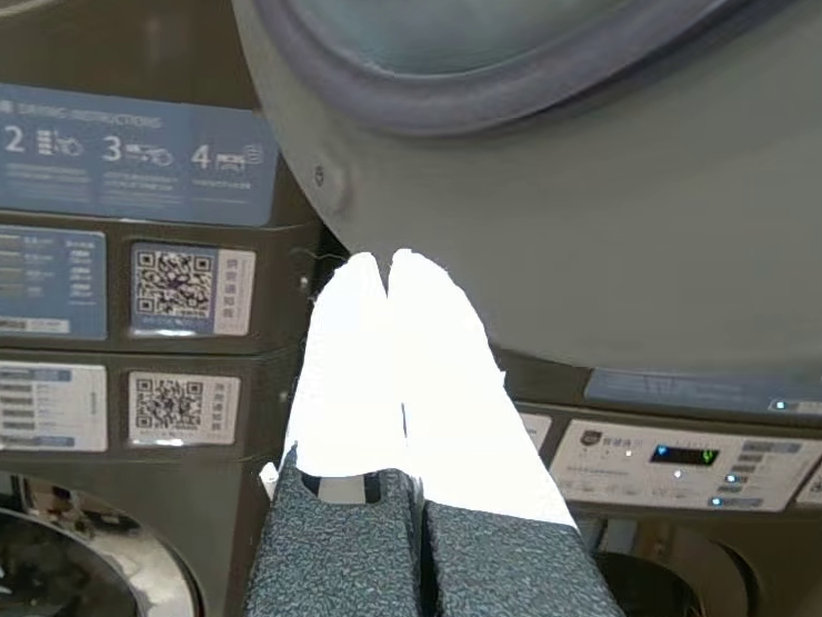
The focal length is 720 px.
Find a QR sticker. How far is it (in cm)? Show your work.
Position in the image: (189, 289)
Edges: (130, 289), (251, 289)
Size in the image = 251 − 130 = 121 px
True size ≈ 10.0 cm
Distance from the camera = focal length × true size / size in the image = 720 × 10.0 / 121 = 59.5 cm
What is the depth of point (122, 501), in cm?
74.2
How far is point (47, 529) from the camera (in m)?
0.769
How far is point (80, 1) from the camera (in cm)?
47.2
